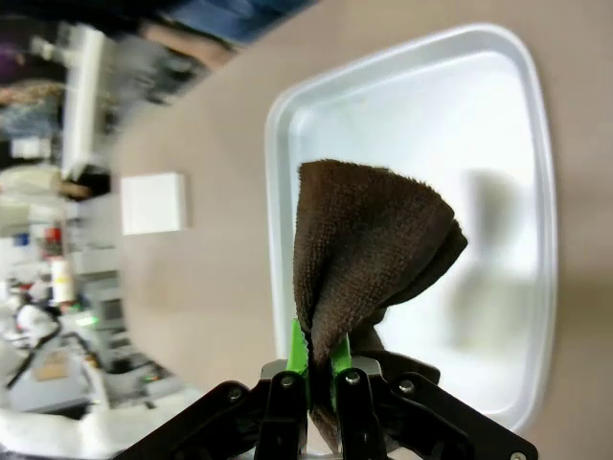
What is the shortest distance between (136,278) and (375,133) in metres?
0.77

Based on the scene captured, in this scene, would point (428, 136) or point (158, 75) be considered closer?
point (428, 136)

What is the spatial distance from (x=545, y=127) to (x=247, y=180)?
0.38 meters

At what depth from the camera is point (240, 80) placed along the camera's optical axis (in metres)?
0.49

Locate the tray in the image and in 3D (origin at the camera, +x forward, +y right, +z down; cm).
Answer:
(279, 192), at (40.8, -3.2, -5.3)

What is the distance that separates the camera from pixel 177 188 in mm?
617

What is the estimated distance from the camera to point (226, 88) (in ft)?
1.68

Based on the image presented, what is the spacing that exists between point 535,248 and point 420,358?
6.05 inches

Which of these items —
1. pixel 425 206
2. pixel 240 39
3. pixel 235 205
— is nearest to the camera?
pixel 425 206

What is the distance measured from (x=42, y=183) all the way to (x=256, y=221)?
273.8cm

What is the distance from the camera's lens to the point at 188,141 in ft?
1.99

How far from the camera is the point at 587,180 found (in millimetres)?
202

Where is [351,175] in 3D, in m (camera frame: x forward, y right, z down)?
(0.126, 0.016, -0.022)

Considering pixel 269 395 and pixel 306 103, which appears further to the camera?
pixel 306 103

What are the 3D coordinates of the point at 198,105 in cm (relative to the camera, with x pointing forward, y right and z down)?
(57.4, -19.3, -23.3)

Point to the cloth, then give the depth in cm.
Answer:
(369,249), 11.9 cm

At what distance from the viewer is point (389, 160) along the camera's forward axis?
12.86 inches

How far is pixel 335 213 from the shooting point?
0.410 ft

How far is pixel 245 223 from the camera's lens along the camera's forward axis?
49.3 cm
